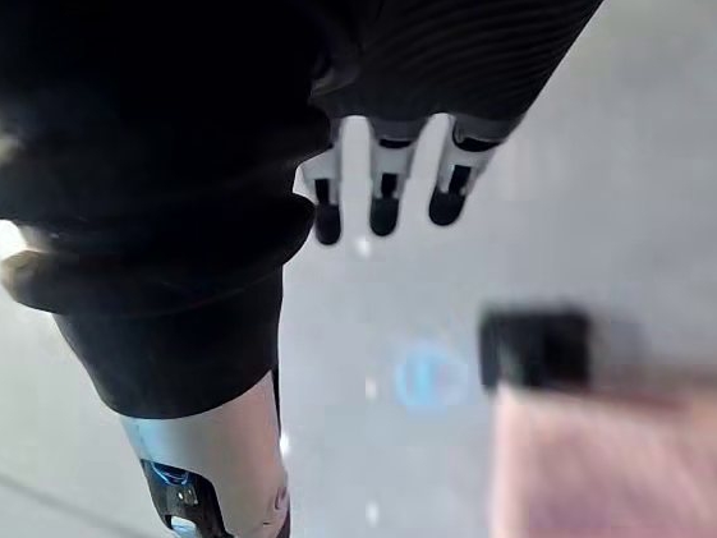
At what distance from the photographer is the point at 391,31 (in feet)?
0.208

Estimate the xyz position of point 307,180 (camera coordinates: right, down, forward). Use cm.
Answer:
(-1.9, -3.3, 14.4)

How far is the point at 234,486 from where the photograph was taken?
0.073 metres

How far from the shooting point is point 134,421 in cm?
6.6

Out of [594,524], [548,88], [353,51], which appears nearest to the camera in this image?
[353,51]

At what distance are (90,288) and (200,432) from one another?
0.102 ft

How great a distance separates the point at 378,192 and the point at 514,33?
4.13 inches

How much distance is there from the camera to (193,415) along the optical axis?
0.214 feet

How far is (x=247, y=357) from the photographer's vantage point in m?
0.067

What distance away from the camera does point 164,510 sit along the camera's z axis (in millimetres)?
73

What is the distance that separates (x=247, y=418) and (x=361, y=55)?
0.068 metres

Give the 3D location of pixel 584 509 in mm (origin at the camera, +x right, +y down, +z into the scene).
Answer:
(121, 128, 203)

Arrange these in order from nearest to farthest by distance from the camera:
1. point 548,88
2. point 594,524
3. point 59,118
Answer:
point 59,118, point 594,524, point 548,88

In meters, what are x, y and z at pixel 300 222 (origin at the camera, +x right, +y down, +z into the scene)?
(-0.009, -0.007, 0.062)

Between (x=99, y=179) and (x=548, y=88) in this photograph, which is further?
(x=548, y=88)

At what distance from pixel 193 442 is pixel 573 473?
219 mm

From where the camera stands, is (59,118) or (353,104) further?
(353,104)

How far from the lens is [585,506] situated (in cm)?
20.3

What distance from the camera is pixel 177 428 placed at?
0.065m

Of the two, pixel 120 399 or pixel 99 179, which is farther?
pixel 120 399

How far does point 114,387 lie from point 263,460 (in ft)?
0.104

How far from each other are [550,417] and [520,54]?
0.685 feet

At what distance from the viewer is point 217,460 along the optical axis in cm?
7.0
